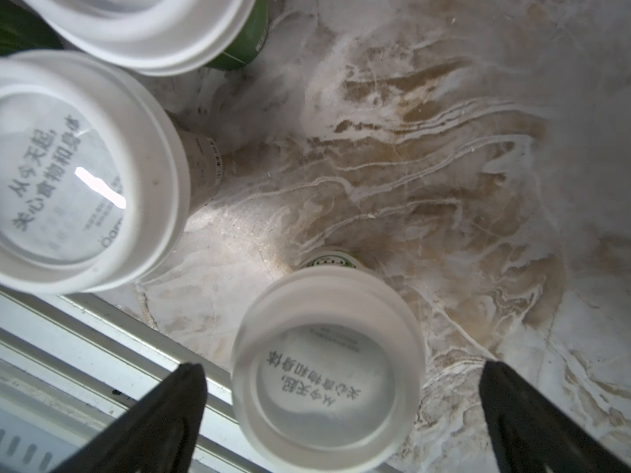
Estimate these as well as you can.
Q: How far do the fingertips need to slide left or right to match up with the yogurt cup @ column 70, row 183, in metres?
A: 0.090 metres to the left
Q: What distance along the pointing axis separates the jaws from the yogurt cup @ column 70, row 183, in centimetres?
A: 2.6 centimetres
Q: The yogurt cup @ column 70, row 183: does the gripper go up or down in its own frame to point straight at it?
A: up
